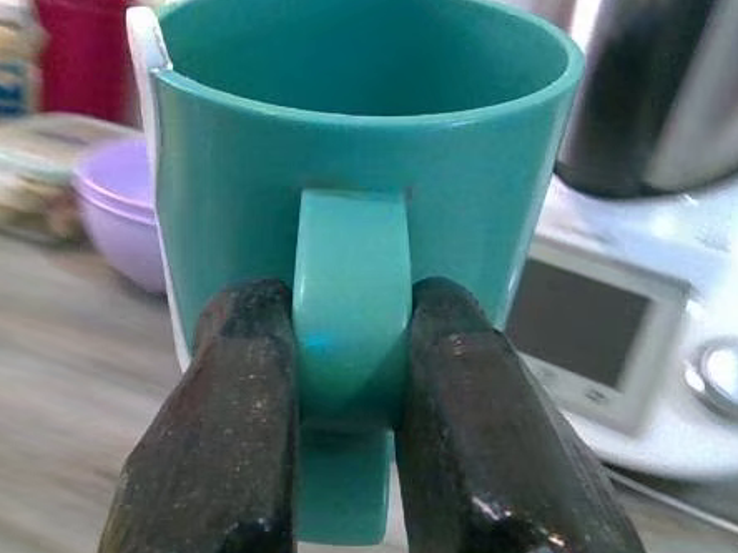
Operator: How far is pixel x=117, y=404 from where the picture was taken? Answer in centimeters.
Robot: 30.5 cm.
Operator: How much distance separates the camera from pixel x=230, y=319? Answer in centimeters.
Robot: 8.0 cm.
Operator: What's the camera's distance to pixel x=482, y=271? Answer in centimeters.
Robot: 12.1 cm.
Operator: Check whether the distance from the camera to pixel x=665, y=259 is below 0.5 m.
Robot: Yep.
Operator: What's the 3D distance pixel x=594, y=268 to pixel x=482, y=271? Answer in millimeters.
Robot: 248 mm.
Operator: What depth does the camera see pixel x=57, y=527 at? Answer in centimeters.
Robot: 23.1 cm.
